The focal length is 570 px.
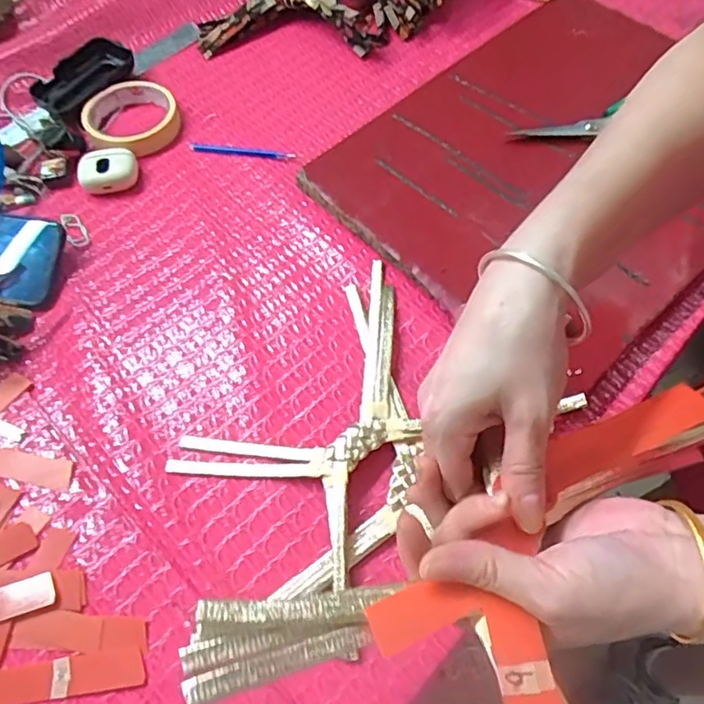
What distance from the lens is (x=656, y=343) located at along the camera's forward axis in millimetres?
442

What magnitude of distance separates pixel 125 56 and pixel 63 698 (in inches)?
23.50

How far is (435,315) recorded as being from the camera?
0.452 m

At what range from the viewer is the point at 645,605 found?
20.9 cm

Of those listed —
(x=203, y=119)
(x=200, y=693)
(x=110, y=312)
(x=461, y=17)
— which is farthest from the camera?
(x=461, y=17)

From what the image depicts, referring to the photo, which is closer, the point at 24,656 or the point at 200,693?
the point at 200,693

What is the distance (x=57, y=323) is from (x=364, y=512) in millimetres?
294

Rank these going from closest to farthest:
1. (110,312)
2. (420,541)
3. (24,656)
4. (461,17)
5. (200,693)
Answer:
1. (200,693)
2. (420,541)
3. (24,656)
4. (110,312)
5. (461,17)

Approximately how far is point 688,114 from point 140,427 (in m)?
0.386

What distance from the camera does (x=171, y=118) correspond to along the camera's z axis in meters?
0.548

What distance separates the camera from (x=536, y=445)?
237 mm

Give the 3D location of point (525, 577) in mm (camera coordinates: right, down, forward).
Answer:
(67, 86, 218)

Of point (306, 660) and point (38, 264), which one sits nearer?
point (306, 660)

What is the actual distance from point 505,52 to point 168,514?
20.89 inches

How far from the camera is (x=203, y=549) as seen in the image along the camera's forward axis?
373mm

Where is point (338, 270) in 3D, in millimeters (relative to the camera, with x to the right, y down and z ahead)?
(-11, -69, 479)

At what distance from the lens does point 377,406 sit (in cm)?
40.5

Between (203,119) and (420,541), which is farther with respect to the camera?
(203,119)

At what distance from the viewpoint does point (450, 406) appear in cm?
24.1

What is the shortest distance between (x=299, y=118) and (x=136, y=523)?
412 millimetres

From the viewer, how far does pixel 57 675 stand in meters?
0.338

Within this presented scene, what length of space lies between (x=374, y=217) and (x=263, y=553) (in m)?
0.275

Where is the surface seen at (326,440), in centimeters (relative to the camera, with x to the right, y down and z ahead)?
(-1.9, 6.3, 40.8)
